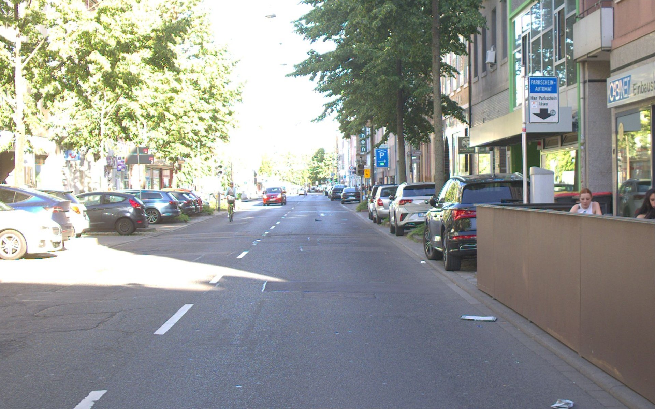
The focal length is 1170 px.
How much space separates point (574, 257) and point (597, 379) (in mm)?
1808

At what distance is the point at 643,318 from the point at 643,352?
0.25m

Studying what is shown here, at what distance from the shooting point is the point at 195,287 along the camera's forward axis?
55.8ft

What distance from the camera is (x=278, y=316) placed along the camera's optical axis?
13026 mm

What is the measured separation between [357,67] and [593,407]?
1321 inches

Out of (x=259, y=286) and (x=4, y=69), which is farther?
(x=4, y=69)

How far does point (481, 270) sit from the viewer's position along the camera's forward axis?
1978cm

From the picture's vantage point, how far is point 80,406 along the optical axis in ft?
25.6

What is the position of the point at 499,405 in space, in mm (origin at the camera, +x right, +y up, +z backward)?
(1220, -1428, -8191)

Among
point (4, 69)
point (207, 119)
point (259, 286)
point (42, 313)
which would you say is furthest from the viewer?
point (207, 119)

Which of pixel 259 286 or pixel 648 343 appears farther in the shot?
pixel 259 286

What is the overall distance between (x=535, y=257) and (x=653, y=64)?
11097mm

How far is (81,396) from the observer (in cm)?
811

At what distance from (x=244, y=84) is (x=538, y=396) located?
5457 centimetres

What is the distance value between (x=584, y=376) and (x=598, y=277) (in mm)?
909

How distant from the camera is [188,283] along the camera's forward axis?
57.6 feet

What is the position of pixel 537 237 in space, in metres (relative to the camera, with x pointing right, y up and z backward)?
(2.33, -0.41, -12.80)

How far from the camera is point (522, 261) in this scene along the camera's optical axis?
1368 centimetres

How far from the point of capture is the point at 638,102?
23.8 m

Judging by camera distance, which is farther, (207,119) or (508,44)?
(207,119)

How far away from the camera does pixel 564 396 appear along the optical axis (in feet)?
28.1

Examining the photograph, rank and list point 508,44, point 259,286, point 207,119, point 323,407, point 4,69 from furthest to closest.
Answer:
1. point 207,119
2. point 508,44
3. point 4,69
4. point 259,286
5. point 323,407

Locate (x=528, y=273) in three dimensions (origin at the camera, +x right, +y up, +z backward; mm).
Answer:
(2310, -829, -13269)
